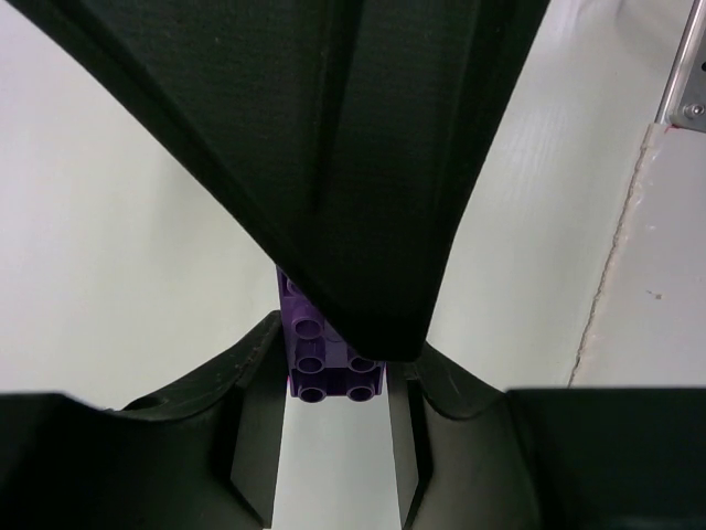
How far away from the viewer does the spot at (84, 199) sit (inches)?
Roughly 13 inches from the viewpoint.
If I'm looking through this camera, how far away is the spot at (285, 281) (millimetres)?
122 millimetres.
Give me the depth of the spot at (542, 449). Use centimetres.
It's 3 centimetres away.
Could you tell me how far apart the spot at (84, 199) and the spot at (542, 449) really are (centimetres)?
About 37 centimetres, straight-line.
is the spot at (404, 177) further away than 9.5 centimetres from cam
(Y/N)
N
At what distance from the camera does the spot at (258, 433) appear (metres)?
Maybe 0.10 metres.
